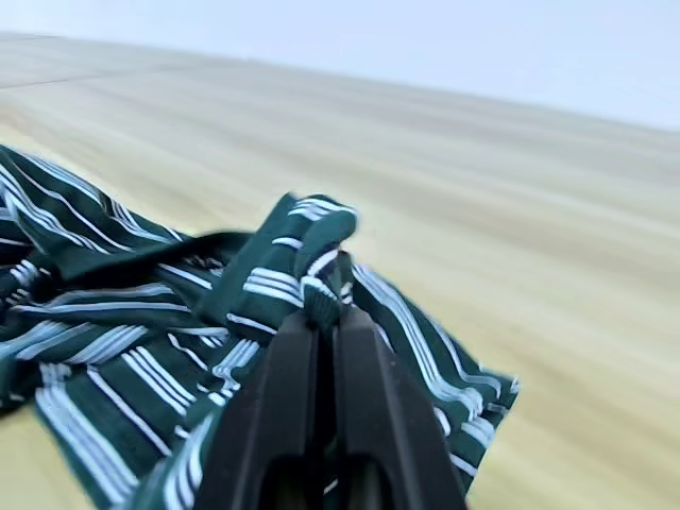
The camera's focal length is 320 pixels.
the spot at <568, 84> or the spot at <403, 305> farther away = spot at <568, 84>
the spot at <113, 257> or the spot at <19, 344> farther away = spot at <113, 257>
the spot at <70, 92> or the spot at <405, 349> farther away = spot at <70, 92>
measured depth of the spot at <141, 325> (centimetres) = 15.3
